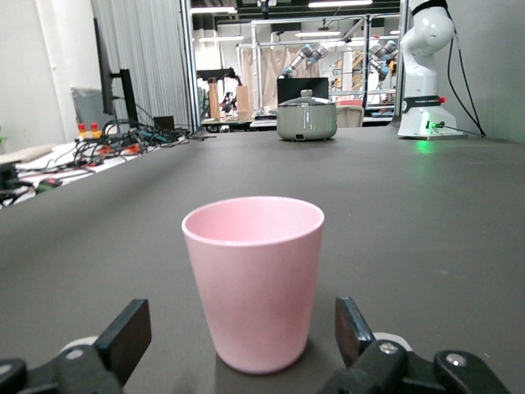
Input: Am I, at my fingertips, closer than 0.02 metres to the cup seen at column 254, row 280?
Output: no
